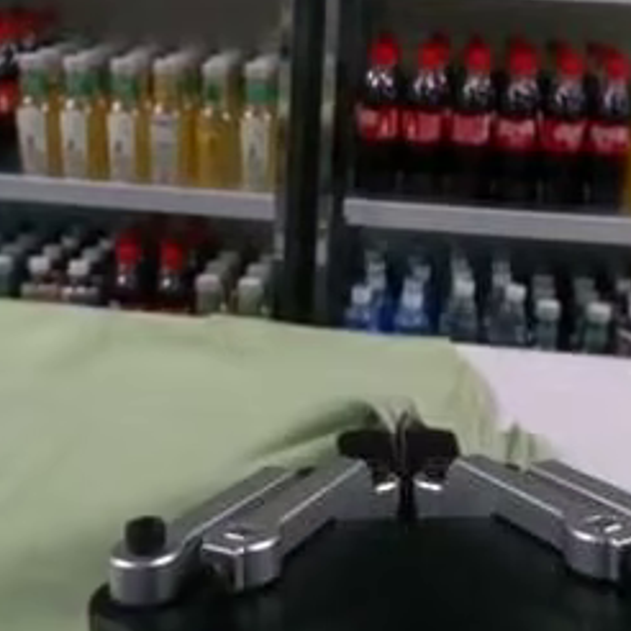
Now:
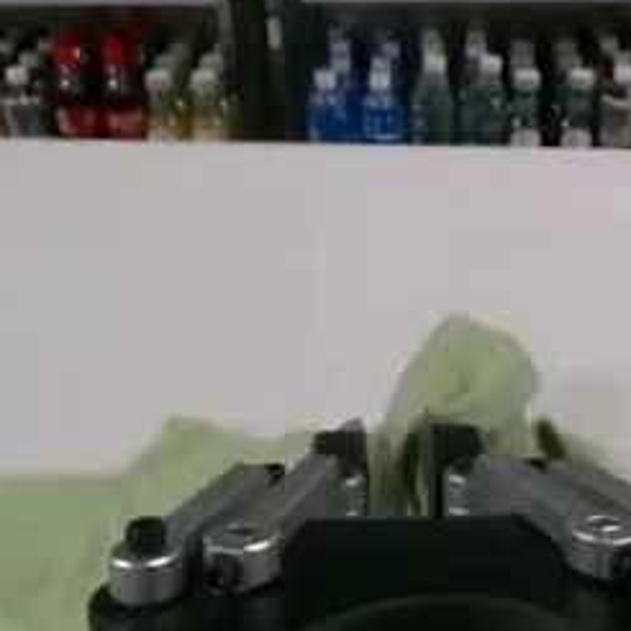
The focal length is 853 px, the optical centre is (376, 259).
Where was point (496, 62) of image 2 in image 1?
[520, 291]
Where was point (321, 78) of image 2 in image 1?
[358, 293]
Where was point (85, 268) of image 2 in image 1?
[188, 420]
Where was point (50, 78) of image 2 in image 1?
[108, 273]
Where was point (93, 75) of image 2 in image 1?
[148, 274]
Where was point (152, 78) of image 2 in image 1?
[202, 280]
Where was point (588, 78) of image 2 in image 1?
[605, 312]
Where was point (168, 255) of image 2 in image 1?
[259, 415]
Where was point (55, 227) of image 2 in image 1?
[160, 385]
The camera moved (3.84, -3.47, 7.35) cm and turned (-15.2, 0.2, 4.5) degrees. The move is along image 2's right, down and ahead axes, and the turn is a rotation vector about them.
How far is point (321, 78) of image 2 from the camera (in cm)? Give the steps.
In image 1: (358, 293)
Lens distortion: small
Corrected for the turn = (358, 293) rotated by (15.2, -0.2, -4.5) degrees = (348, 65)
Parallax in x = 348 - 321 = 27 px
Pixels from centre = 348 - 376 = -28 px
Depth = (focal length × move right - pixels from centre × move ahead) / parallax = (853 × 3.84 - (-28) × 7.35) / 27 = (3275.52 - (-205.8)) / 27 = 3481.32 / 27 = 128.9 cm
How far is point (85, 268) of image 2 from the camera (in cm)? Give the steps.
In image 1: (188, 420)
Lens distortion: small
Corrected for the turn = (188, 420) rotated by (15.2, -0.2, -4.5) degrees = (192, 206)
Parallax in x = 192 - 85 = 107 px
Pixels from centre = 192 - 376 = -184 px
Depth = (focal length × move right - pixels from centre × move ahead) / parallax = (853 × 3.84 - (-184) × 7.35) / 107 = (3275.52 - (-1352.4)) / 107 = 4627.92 / 107 = 43.3 cm
